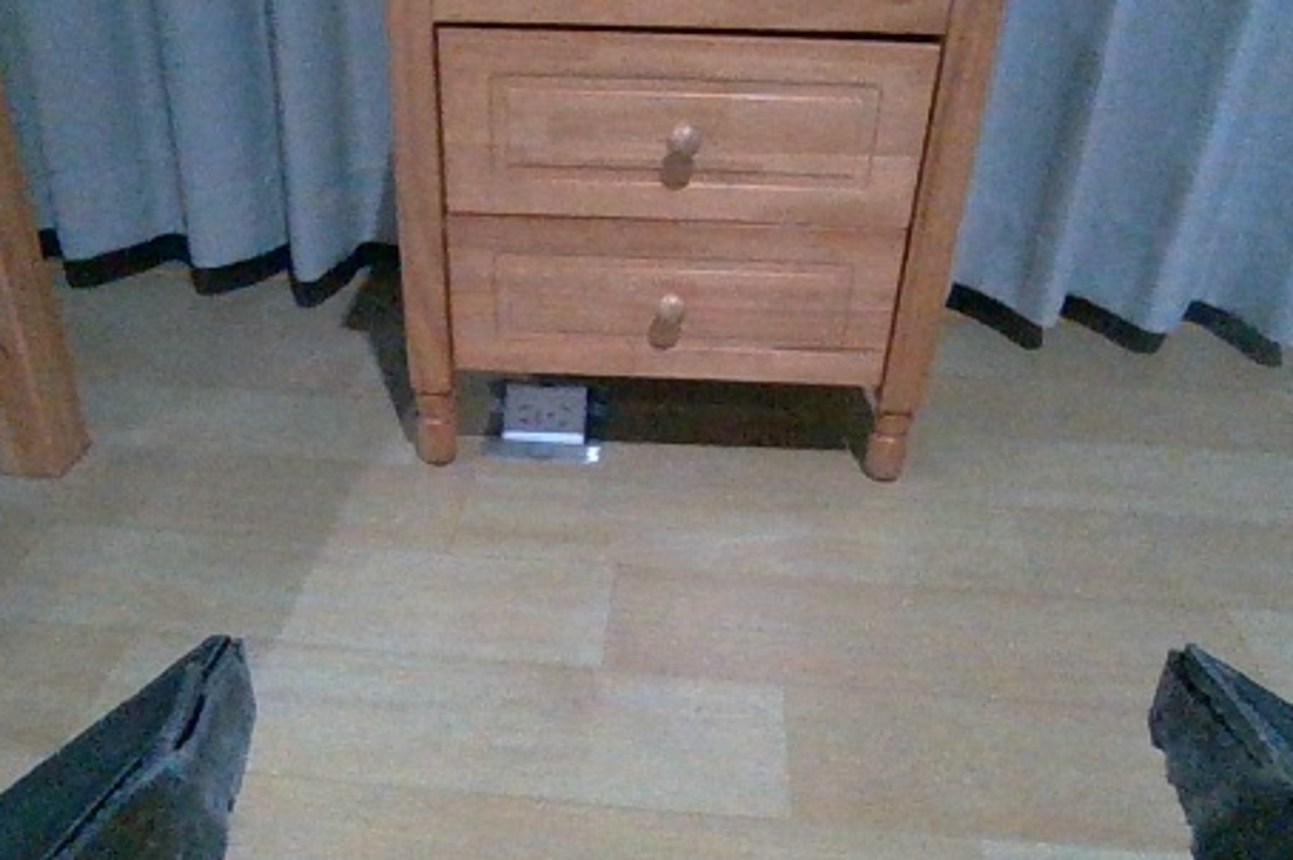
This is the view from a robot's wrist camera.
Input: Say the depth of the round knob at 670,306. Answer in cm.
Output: 96.3 centimetres
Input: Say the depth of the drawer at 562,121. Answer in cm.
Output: 89.0 centimetres
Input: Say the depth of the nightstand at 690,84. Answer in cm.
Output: 87.3 centimetres
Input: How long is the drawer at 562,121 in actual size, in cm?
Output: 37.5 centimetres
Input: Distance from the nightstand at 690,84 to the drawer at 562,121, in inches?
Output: 4.1 inches
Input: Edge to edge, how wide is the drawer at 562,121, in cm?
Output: 14.0 centimetres
